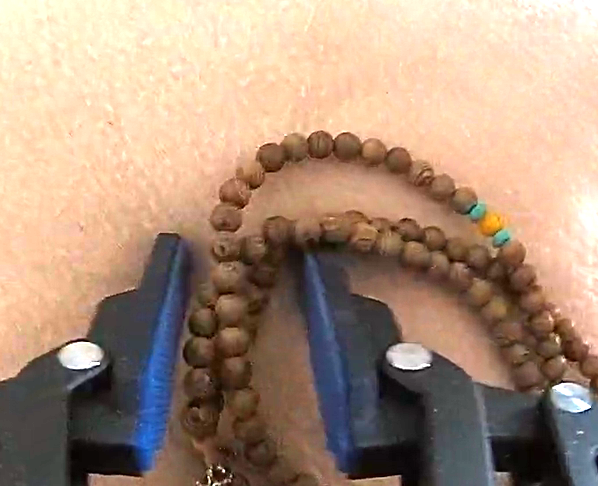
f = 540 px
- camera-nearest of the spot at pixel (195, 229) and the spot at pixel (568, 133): spot at pixel (195, 229)
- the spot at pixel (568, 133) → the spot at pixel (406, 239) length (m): 0.063
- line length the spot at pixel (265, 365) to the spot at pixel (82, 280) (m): 0.043
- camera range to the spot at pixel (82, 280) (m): 0.112
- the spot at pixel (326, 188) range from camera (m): 0.125
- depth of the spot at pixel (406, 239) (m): 0.124
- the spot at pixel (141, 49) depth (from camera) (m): 0.125
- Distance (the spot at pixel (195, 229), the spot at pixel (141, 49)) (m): 0.048
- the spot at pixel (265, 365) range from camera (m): 0.116
